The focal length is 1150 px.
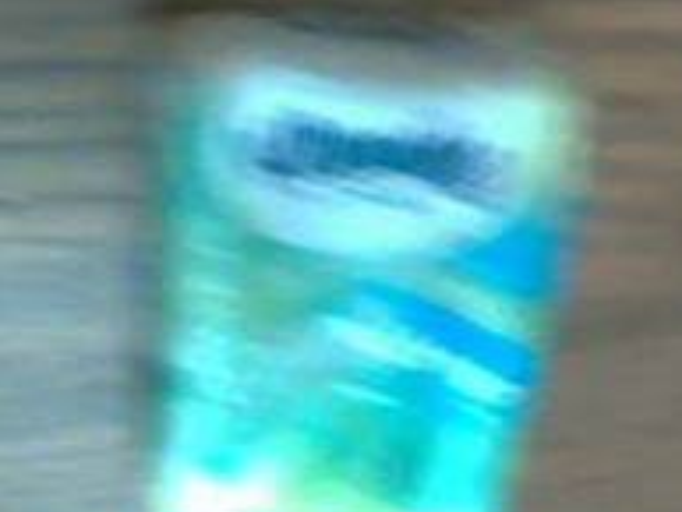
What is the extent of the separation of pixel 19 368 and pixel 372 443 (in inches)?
2.35

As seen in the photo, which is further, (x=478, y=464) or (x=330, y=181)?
(x=478, y=464)

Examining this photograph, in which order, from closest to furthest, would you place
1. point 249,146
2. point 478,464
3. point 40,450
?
point 249,146 → point 478,464 → point 40,450

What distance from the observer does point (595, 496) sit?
0.22m

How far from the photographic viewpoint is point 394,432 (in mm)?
165

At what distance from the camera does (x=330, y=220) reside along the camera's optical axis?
0.478 feet

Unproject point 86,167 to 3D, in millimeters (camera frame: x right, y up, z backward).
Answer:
(-37, 13, -167)

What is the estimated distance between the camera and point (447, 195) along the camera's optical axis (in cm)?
14.6

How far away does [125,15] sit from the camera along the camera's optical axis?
0.510 ft

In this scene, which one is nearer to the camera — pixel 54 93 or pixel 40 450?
pixel 54 93

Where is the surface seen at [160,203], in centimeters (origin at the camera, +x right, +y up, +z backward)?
(-2.7, 0.8, -17.3)

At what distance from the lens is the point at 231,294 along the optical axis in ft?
0.49

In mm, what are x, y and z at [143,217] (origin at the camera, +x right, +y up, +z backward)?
(-30, 6, -174)

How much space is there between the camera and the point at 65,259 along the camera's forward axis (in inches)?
6.88

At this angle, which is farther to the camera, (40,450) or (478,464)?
(40,450)

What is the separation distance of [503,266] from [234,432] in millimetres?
42

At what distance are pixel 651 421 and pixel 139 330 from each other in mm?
89

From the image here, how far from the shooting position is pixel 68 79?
159 mm

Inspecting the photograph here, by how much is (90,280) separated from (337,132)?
0.186 feet

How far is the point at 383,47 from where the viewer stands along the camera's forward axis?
148mm

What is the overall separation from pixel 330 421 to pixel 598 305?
0.188 feet

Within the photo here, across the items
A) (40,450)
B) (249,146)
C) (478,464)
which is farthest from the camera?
(40,450)

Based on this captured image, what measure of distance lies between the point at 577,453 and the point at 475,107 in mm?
93
